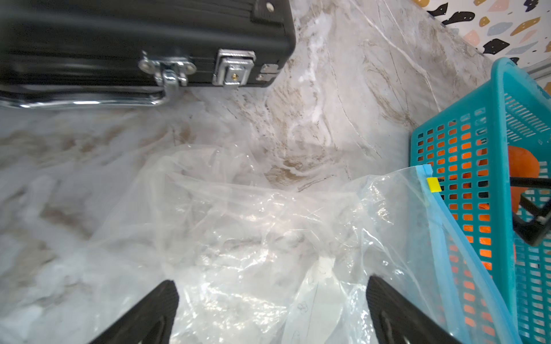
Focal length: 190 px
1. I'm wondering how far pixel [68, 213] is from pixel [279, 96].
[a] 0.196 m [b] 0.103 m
[a]
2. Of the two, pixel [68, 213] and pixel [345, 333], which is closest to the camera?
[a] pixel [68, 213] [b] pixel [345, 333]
[a]
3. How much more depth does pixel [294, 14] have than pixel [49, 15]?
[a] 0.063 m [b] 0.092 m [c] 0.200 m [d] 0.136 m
[d]
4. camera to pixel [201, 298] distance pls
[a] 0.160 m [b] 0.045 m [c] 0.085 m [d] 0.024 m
[a]
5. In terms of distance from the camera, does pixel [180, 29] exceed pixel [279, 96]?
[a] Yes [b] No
[b]
